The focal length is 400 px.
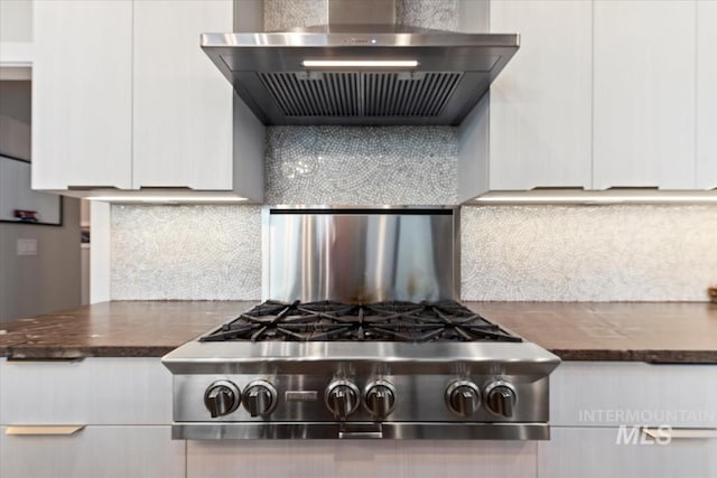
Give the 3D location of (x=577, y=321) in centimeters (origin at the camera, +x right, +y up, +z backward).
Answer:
(71, -27, -129)

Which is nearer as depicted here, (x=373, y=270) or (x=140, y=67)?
(x=140, y=67)

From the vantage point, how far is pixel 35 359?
101cm

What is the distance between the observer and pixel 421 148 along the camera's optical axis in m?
1.70

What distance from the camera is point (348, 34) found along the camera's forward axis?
3.59 feet

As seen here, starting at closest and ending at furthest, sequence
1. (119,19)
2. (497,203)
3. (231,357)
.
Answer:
(231,357)
(119,19)
(497,203)

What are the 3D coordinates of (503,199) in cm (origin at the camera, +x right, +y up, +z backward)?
(57, 15, -156)

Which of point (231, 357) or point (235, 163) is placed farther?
point (235, 163)

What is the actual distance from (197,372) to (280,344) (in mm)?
200

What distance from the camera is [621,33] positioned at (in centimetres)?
133

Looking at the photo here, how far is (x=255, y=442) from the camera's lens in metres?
0.98

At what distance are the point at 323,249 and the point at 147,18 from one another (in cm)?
101

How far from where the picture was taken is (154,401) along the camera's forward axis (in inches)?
39.8

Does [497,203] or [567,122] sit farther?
[497,203]

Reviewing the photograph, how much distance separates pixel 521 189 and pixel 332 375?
2.87 ft

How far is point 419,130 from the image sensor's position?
1.70 metres

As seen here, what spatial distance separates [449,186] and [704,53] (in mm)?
931

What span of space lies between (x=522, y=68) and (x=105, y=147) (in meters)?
1.42

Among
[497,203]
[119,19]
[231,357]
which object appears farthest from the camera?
[497,203]

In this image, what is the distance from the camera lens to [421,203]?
5.55ft

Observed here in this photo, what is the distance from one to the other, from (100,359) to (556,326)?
1.28m

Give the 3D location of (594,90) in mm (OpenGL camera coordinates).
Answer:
(785, 496, -1329)

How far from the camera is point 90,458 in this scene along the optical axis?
1012 mm
